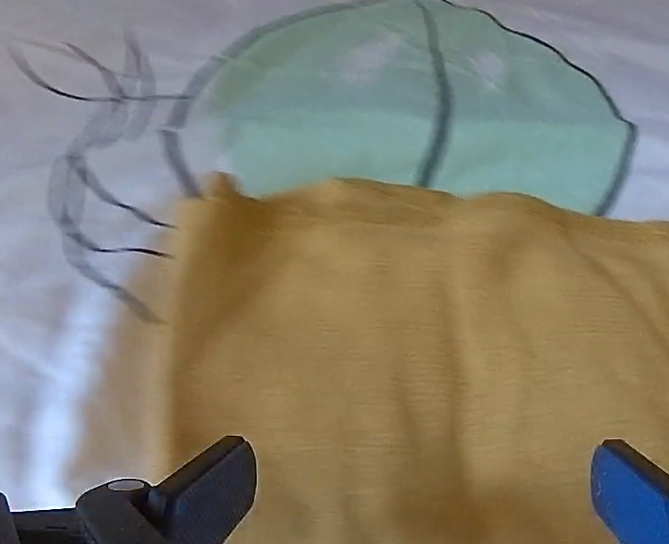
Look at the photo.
depth reading for pixel (344, 261): 10 inches
straight-line distance pixel (486, 377) to pixel (657, 181): 7 inches
Euclidean distance pixel (53, 325) to pixel (597, 222): 9 inches
pixel (189, 165) distance to camera: 11 inches
estimated depth of pixel (53, 325): 9 inches
pixel (486, 377)/pixel (657, 181) farther from lens: pixel (657, 181)
camera-to-pixel (597, 222) distance: 11 inches
pixel (225, 129) depth from viewpoint: 12 inches
